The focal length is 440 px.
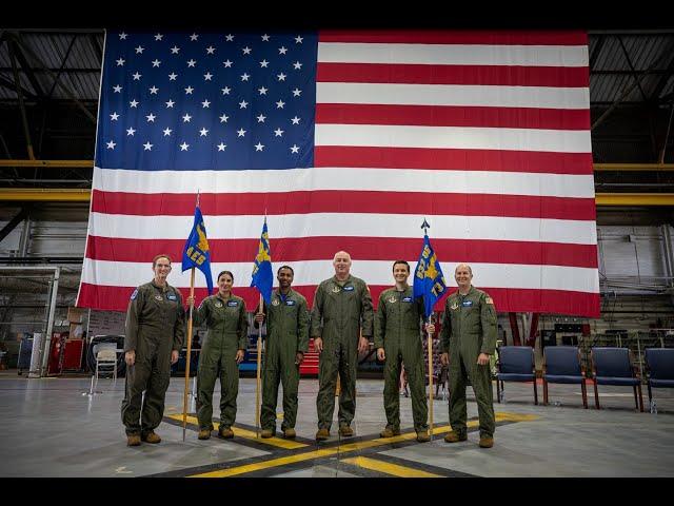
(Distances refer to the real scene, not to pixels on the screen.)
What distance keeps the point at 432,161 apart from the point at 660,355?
3.92m

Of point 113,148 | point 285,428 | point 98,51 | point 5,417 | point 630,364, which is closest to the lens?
point 285,428

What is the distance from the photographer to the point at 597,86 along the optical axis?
1315 cm

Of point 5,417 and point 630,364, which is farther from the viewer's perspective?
point 630,364

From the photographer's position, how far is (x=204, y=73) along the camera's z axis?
7148 mm

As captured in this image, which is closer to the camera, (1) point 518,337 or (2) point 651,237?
(1) point 518,337

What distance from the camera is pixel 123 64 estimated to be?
7152mm

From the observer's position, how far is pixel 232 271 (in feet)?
21.1

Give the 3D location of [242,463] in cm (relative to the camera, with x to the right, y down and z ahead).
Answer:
(-60, 135, 286)

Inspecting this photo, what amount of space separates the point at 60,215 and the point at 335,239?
12027 millimetres

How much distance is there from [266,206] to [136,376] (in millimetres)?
3599

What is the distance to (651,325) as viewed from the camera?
1405 centimetres

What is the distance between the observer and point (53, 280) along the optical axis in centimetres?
1032

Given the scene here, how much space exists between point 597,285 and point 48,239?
15.3m

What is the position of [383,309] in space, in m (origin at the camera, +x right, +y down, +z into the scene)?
(0.42, 0.50, 3.95)

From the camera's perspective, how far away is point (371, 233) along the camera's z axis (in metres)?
6.48

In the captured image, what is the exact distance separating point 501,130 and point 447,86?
1081mm

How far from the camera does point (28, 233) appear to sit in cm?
1428

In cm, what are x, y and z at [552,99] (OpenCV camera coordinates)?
(334, -238, 690)

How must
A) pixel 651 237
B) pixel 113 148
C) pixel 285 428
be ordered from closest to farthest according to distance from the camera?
pixel 285 428, pixel 113 148, pixel 651 237

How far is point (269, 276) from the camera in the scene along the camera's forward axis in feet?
13.6

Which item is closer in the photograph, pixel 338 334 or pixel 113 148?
pixel 338 334

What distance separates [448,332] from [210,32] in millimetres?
6208
